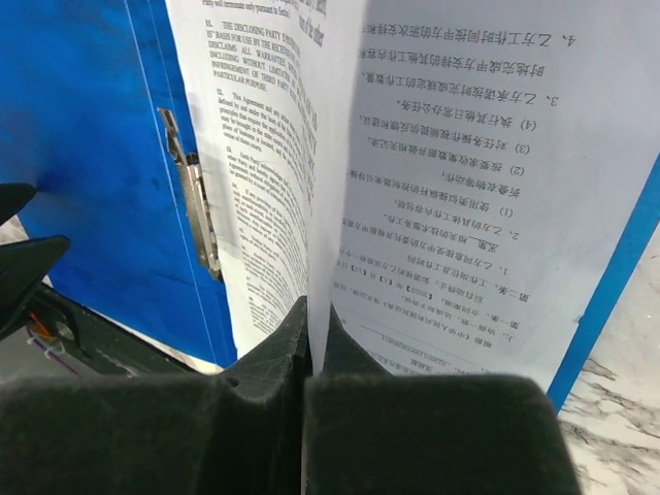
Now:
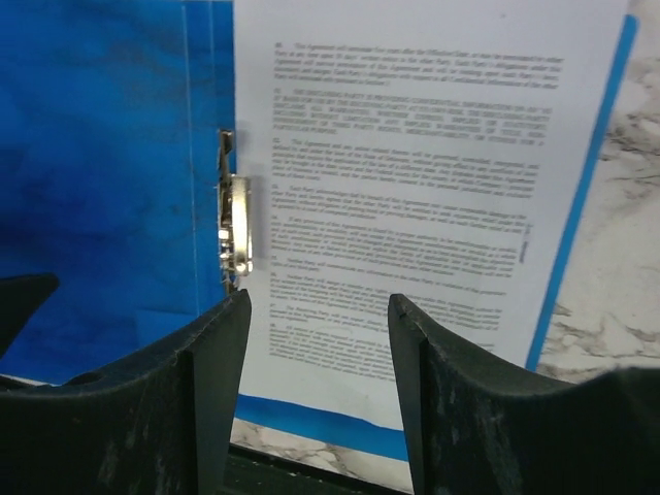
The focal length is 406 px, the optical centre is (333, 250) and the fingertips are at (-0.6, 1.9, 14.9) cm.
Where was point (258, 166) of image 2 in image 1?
[213, 147]
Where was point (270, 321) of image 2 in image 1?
[248, 294]
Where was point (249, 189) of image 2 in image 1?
[199, 177]
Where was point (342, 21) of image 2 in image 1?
out of view
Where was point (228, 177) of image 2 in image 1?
[184, 160]
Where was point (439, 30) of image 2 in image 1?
out of view
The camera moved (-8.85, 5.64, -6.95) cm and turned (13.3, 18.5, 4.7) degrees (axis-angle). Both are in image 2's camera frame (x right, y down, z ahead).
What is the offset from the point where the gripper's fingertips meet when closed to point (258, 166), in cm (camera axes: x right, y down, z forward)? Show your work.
In image 1: (213, 147)
Lens distortion: small
Without the rotation = (213, 147) rotated by (-13.3, -18.5, -4.7) degrees = (50, 252)
Parallax in x = 50 − 258 = -208 px
Pixels from centre = 50 − 333 = -283 px
Depth = (focal length × move right − pixels from centre × move ahead) / parallax = (406 × (-8.85) − (-283) × (-6.95)) / (-208) = (-3593.1 − 1966.85) / (-208) = -5559.95 / (-208) = 26.7 cm
Right of the camera = (x − centre x) × depth / focal length = (258 − 333) × 26.7 / 406 = -4.9 cm
Down from the camera = (y − centre y) × depth / focal length = (166 − 250) × 26.7 / 406 = -5.5 cm
From the fingertips = (right, down, depth) − fingertips = (-4.9, -5.5, 26.7) − (-0.6, 1.9, 14.9) = (-4.3, -7.4, 11.8) cm
Between the fingers? no
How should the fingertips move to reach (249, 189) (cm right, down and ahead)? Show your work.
In image 1: (199, 177)
Lens distortion: small
Without the rotation = (199, 177) rotated by (-13.3, -18.5, -4.7) degrees = (30, 287)
Parallax in x = 30 − 249 = -219 px
Pixels from centre = 30 − 333 = -303 px
Depth = (focal length × move right − pixels from centre × move ahead) / parallax = (406 × (-8.85) − (-303) × (-6.95)) / (-219) = (-3593.1 − 2105.85) / (-219) = -5698.95 / (-219) = 26.0 cm
Right of the camera = (x − centre x) × depth / focal length = (249 − 333) × 26.0 / 406 = -5.4 cm
Down from the camera = (y − centre y) × depth / focal length = (189 − 250) × 26.0 / 406 = -3.9 cm
From the fingertips = (right, down, depth) − fingertips = (-5.4, -3.9, 26.0) − (-0.6, 1.9, 14.9) = (-4.8, -5.8, 11.1) cm
Between the fingers? no
